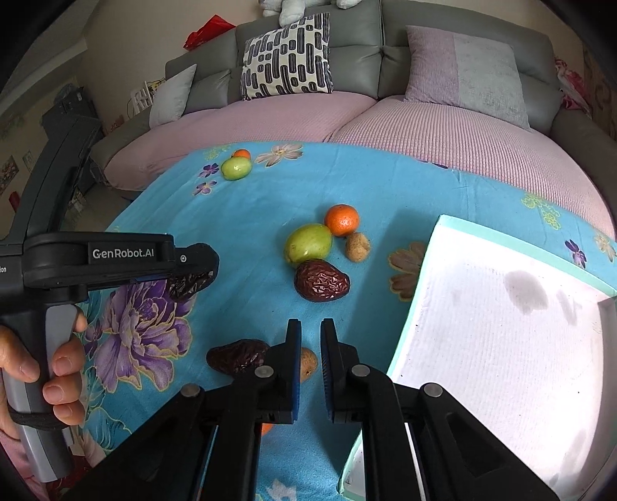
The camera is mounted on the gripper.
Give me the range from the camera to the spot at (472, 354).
roughly 13.8 cm

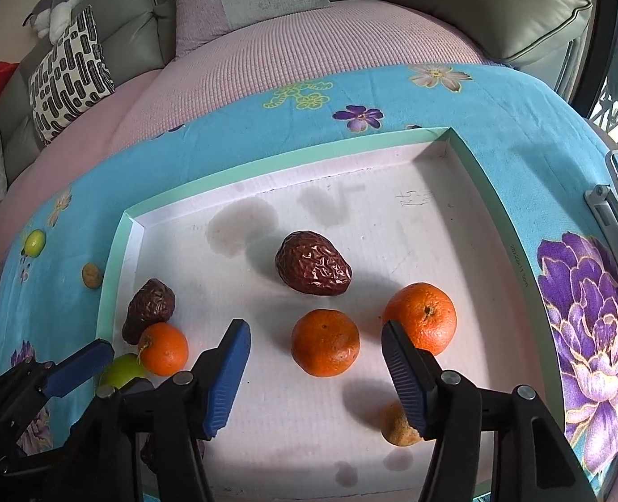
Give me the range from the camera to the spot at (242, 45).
roughly 41.0 cm

